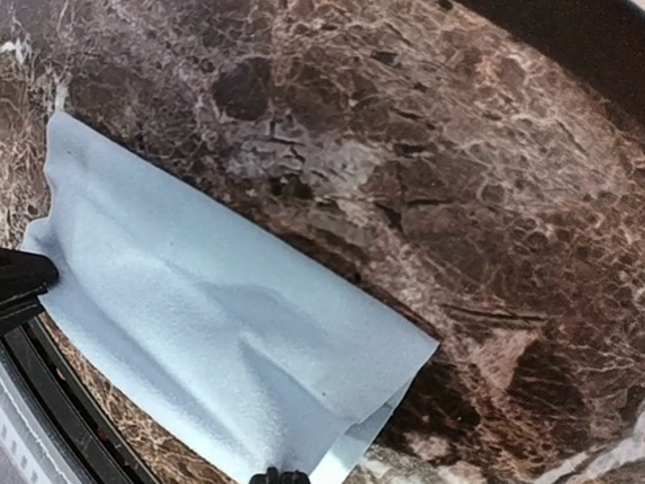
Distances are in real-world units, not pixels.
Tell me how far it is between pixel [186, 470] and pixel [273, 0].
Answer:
14.6cm.
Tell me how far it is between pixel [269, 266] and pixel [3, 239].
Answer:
14.3cm.
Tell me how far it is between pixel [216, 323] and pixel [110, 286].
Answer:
3.9cm.
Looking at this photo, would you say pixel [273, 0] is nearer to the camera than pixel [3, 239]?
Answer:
Yes.
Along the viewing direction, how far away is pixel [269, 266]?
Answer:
10.4cm.
